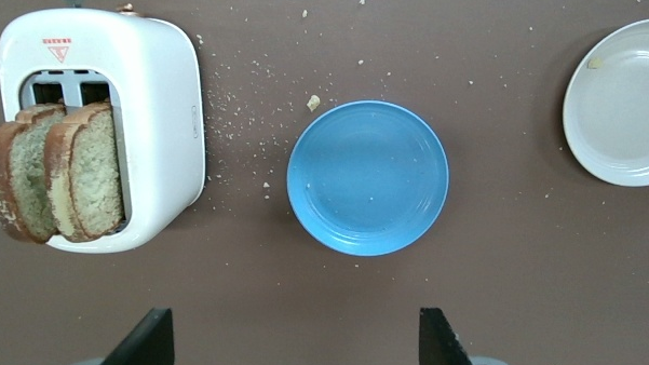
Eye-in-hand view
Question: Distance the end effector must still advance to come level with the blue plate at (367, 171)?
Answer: 14.5 inches

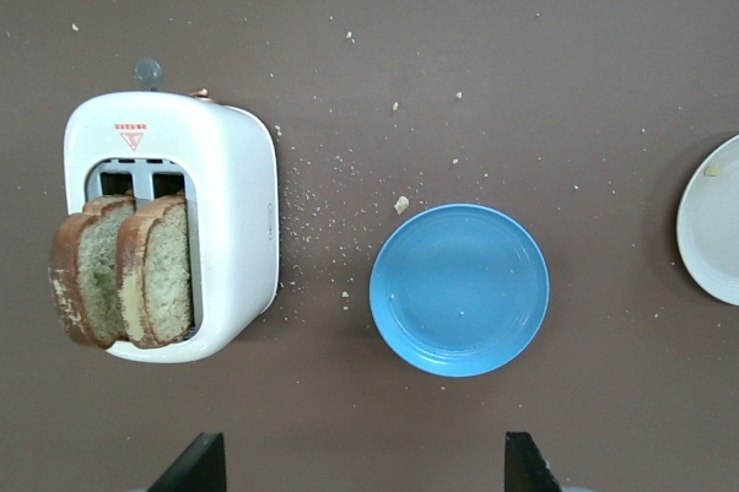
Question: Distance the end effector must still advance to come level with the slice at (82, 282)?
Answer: 6.3 inches

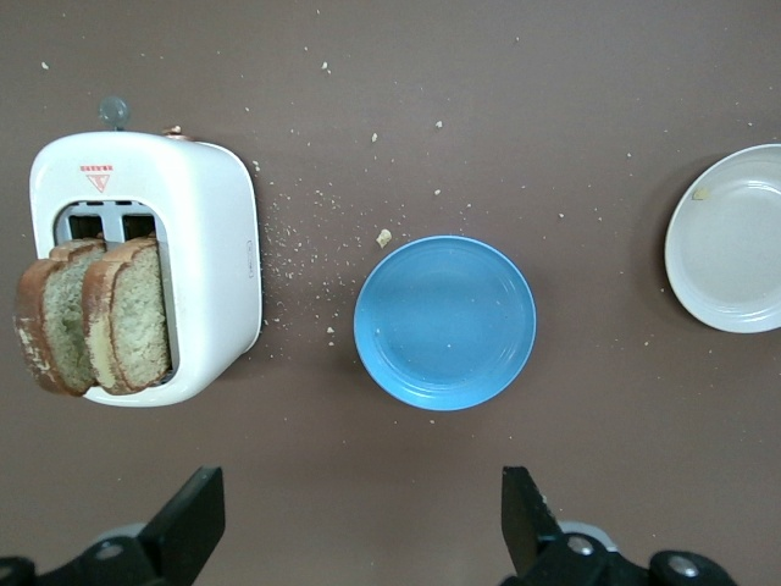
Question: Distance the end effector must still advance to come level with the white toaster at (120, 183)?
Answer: 7.8 inches

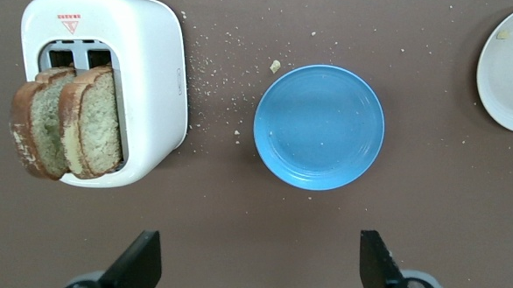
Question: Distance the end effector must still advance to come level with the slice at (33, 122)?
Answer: 5.9 inches

